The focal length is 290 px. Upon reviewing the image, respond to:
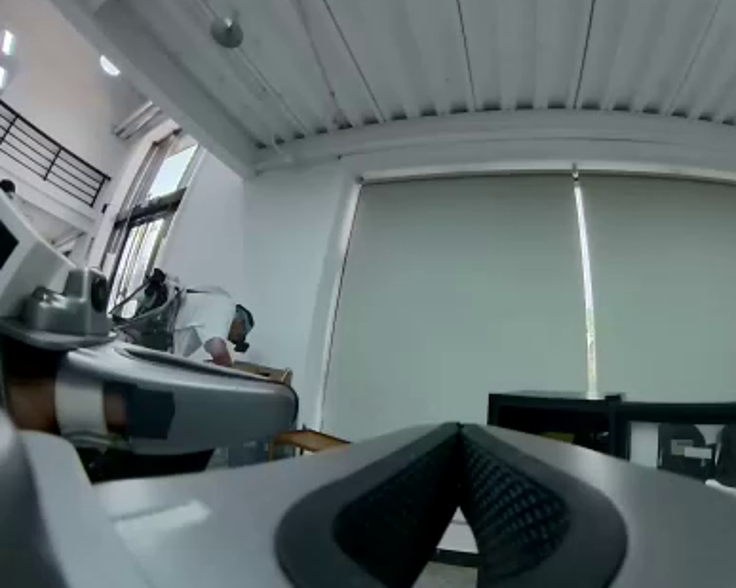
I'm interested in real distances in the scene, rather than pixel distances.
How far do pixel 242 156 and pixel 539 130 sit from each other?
253.9cm

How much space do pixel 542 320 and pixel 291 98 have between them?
2.431 meters

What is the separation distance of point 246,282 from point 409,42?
206.8cm

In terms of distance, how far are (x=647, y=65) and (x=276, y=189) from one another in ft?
9.637

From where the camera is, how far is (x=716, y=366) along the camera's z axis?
0.893m

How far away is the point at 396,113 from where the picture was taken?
1.999 meters

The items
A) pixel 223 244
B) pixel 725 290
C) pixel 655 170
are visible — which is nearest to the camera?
pixel 725 290

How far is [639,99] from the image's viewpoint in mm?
1110

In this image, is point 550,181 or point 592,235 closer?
point 592,235

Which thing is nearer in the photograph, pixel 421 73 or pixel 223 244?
pixel 421 73

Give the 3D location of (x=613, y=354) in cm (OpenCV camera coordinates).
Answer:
(139.7, 38.2, 125.5)

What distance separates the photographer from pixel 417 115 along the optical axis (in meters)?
1.949

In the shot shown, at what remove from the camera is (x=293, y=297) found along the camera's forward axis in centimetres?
211.5

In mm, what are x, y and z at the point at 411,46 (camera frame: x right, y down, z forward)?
(166, -1509, 1432)

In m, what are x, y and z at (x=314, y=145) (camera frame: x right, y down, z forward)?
(-0.499, -1.238, 2.358)

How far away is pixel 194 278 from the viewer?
274.5 cm

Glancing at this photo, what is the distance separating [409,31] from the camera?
1.334 metres

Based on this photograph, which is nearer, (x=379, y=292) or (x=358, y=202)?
(x=379, y=292)

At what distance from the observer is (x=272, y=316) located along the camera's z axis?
2.163 metres

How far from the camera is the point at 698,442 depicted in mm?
288

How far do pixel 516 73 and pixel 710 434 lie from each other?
2047mm

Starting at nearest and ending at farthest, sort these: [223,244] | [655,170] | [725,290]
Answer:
[725,290] → [655,170] → [223,244]

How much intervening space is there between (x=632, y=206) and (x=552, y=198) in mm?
585
